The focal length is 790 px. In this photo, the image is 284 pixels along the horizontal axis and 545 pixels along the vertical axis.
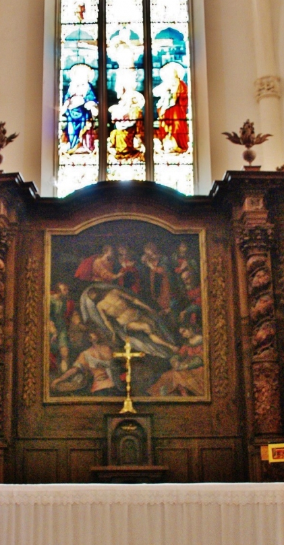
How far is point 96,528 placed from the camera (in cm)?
698

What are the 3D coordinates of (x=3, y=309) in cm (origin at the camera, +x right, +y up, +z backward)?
(-196, -53, -1102)

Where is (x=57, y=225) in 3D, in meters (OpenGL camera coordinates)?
(-1.28, 0.70, -11.80)

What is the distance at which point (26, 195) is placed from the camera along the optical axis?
11542 millimetres

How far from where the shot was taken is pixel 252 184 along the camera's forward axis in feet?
37.5

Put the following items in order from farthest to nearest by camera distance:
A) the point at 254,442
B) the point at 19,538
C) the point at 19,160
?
the point at 19,160 → the point at 254,442 → the point at 19,538

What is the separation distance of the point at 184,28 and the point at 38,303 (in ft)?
20.0

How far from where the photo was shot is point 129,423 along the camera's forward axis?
10800 millimetres

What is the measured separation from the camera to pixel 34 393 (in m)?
11.0

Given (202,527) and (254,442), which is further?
(254,442)

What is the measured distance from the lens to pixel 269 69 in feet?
42.8

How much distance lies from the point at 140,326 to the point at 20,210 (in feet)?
8.22

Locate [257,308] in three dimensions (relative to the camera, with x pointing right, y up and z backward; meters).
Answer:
(1.60, -0.50, -11.04)

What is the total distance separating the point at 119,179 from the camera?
13371 mm

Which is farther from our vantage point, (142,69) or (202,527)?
(142,69)

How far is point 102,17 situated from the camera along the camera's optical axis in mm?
14456

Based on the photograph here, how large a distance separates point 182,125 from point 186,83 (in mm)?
819

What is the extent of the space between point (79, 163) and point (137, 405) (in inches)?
182

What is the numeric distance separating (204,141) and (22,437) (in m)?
5.84

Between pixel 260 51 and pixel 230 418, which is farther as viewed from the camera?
pixel 260 51

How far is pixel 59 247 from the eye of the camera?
11680mm

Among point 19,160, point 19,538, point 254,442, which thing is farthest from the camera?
point 19,160

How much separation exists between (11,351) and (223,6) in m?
7.25
